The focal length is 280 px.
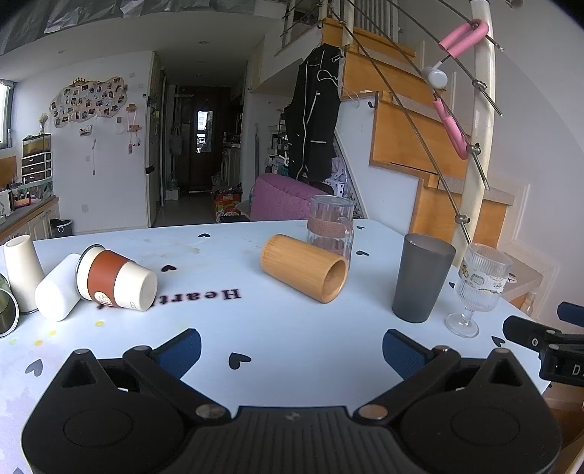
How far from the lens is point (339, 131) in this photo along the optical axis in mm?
1020

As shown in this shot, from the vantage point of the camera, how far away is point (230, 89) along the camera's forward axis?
4.014 meters

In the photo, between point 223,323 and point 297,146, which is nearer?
point 223,323

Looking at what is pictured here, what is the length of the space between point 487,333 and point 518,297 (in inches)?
22.93

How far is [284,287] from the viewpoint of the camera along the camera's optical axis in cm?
41.7

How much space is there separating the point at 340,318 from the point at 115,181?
277.5cm

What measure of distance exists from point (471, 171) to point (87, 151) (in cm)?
298.7

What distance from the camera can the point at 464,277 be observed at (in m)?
0.306

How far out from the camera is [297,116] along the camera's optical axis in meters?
1.237

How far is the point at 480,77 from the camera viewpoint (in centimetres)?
45.2

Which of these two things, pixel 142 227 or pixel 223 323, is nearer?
pixel 223 323

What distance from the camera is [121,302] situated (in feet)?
0.966

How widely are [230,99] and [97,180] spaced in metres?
2.654

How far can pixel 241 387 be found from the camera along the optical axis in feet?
0.747

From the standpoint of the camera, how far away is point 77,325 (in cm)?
26.3

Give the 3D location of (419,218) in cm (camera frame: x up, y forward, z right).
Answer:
(5.5, 68.3, 33.8)

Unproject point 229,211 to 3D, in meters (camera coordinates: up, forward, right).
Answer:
(0.281, 2.878, -0.665)

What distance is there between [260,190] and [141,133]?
173.4 cm

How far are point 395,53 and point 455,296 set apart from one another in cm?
137.9

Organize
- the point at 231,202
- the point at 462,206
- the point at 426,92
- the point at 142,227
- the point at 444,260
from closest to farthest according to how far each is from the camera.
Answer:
the point at 444,260
the point at 462,206
the point at 426,92
the point at 142,227
the point at 231,202

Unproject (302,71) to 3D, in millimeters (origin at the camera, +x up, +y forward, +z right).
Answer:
(820, 1181, 52)

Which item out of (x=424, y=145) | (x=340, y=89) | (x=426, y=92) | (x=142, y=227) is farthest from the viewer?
(x=142, y=227)

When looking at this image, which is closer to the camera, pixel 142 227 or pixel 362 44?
pixel 362 44
